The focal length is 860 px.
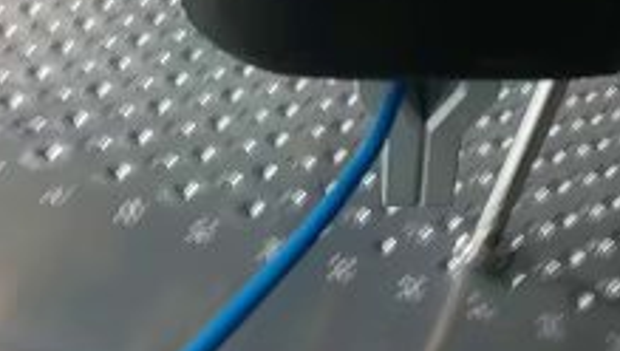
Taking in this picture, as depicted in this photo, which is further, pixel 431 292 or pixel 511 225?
pixel 511 225

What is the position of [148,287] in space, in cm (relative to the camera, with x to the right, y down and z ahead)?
(-4.0, 2.8, 21.7)

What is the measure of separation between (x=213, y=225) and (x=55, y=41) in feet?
0.348

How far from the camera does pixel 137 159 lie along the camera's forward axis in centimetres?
25.9

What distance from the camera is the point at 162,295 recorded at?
0.708 feet

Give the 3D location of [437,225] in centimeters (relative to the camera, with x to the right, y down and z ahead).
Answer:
(3.9, 1.5, 26.5)

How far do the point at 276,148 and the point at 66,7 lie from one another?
107mm

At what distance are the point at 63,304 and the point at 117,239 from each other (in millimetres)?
27

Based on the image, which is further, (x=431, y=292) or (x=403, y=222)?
(x=403, y=222)

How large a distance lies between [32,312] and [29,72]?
0.110m

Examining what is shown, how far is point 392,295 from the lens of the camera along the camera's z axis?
9.23 inches

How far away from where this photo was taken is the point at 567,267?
10.32 inches

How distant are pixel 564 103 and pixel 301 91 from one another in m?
0.119

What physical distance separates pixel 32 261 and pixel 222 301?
47 mm

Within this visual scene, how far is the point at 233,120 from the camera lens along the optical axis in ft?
0.943

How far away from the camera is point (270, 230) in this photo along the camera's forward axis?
0.245m

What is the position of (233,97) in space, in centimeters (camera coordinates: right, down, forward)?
(-2.7, -2.7, 30.3)

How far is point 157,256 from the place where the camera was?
227 mm

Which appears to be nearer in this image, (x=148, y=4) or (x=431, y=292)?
(x=431, y=292)

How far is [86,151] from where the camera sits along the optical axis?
0.843 feet

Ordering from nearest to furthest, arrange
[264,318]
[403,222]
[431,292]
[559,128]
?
[264,318], [431,292], [403,222], [559,128]

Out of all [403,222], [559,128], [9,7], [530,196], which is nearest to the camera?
[403,222]

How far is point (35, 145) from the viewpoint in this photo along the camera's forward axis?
25.3cm
